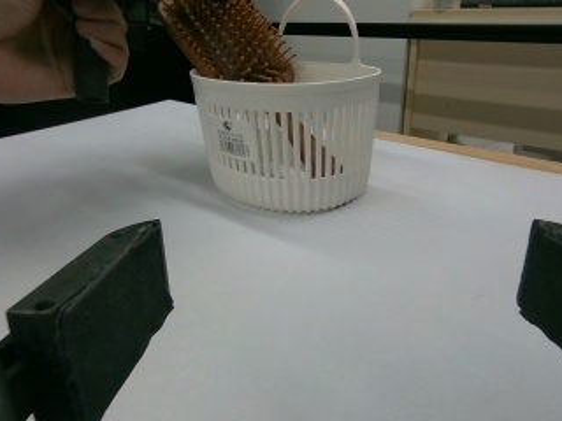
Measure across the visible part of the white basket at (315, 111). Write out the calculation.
Real size ≈ 15.4 cm
Edges: (209, 166), (379, 82)
Size in pixels = √((379 - 209)² + (166 - 82)²) = 190 px
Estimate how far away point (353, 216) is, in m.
0.302
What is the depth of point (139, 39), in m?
0.343
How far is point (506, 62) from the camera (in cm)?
123.0
